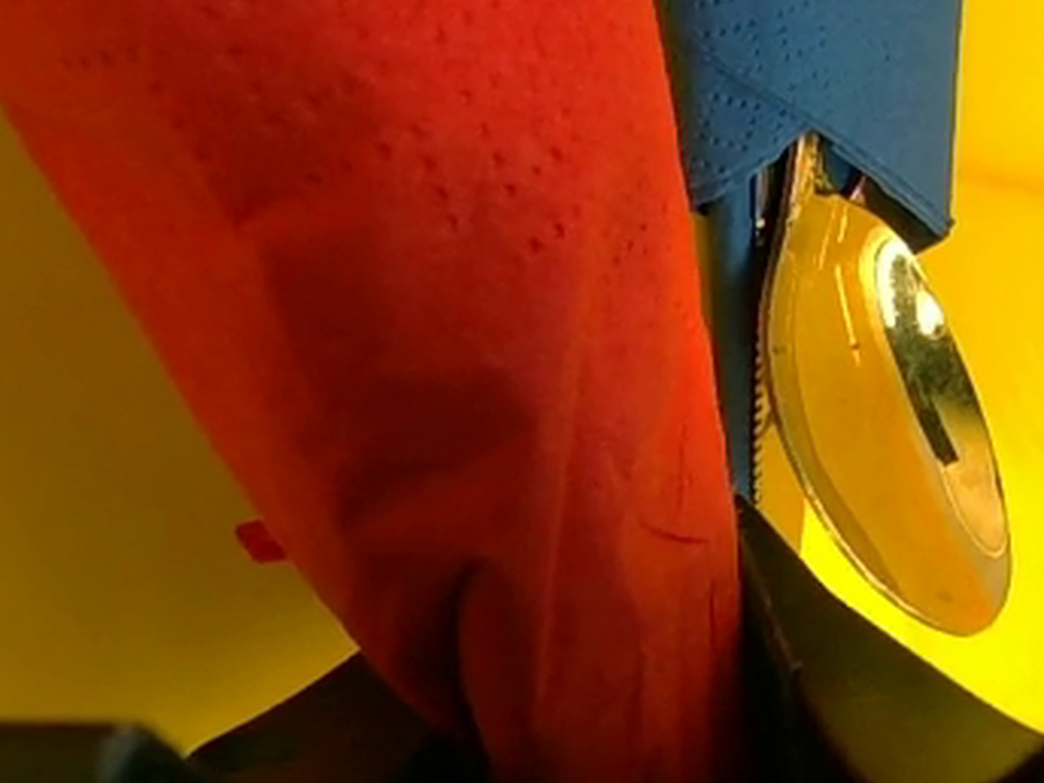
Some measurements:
[request] To bring the shiny gold spoon bowl at <896, 414> over to the napkin at <380, 153>, does the robot need to move it down or up in the image?
[reply] Up
[request] Suppose the shiny gold spoon bowl at <896, 414> doesn't move. Would the napkin at <380, 153> have to travel farther from the camera or closer to the camera to reach it?
[reply] Farther
[request] left or right: which way does the napkin at <380, 153> go to reach the shiny gold spoon bowl at <896, 414>?
[reply] Right
